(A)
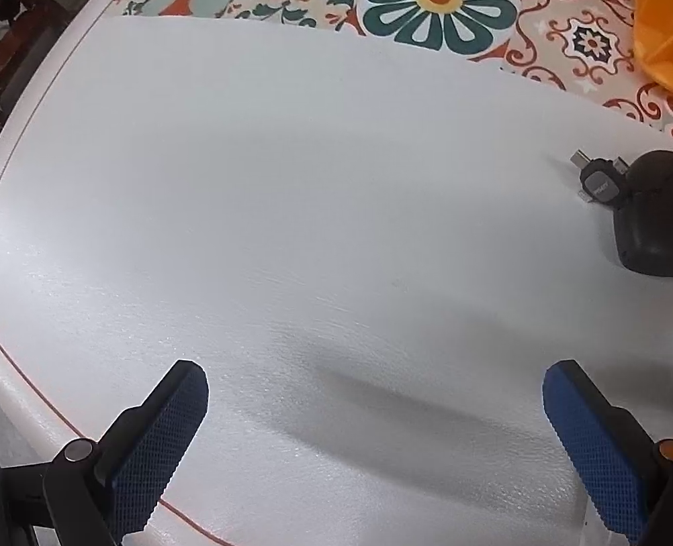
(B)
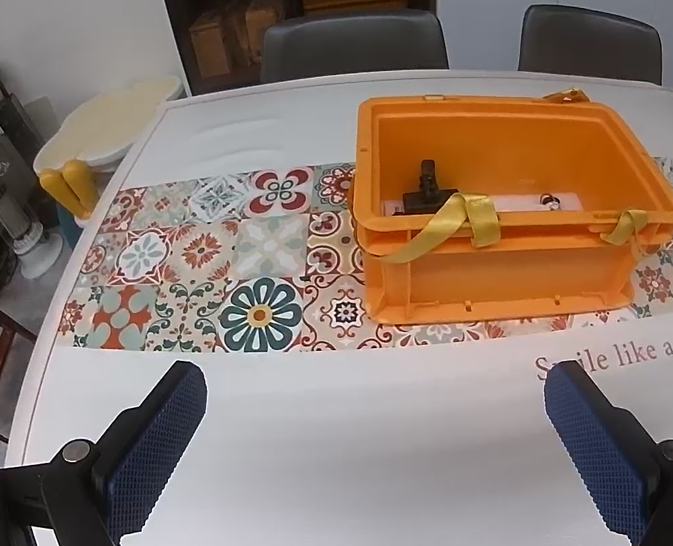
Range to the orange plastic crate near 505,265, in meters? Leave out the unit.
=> 0.341
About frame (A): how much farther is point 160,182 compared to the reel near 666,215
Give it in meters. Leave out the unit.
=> 0.082
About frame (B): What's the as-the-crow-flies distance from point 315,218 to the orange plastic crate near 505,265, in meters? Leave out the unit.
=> 0.255
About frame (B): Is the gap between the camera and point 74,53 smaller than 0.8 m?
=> No.
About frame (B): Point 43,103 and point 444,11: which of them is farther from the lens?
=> point 43,103
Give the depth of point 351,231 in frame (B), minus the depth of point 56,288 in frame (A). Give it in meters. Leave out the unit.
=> 0.284
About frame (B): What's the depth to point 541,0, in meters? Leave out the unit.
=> 0.931
